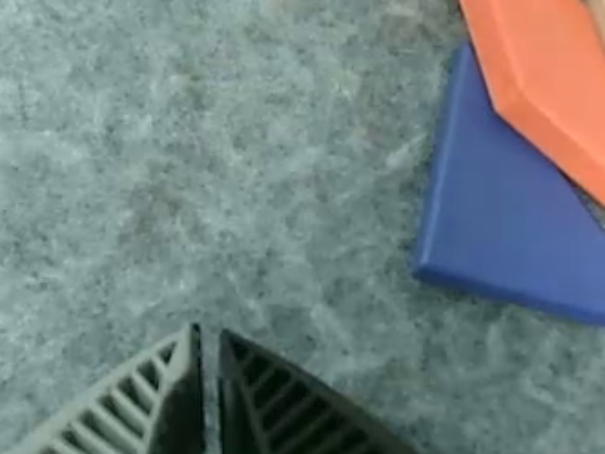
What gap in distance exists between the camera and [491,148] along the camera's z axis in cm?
14.4

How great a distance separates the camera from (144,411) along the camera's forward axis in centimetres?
10.9

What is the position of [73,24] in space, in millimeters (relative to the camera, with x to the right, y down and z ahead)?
(-41, -36, 148)

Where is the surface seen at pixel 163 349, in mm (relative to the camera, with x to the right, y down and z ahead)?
(-20, 18, 119)

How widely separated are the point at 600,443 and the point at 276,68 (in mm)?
86

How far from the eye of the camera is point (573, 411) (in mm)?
144

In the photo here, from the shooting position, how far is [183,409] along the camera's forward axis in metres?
0.111

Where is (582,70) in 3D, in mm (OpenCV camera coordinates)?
(49, -28, 149)

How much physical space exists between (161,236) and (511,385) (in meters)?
0.065

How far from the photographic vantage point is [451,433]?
0.141 metres

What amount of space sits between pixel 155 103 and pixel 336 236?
4.0cm

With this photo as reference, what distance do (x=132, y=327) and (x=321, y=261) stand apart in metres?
0.034

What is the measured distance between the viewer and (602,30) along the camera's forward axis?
0.507 ft

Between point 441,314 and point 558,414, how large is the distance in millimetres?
26

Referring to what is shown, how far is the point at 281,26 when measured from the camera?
5.97 inches

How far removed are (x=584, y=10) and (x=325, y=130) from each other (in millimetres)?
55

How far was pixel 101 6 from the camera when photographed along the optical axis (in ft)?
0.489

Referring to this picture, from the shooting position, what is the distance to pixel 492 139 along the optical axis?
14.5 cm
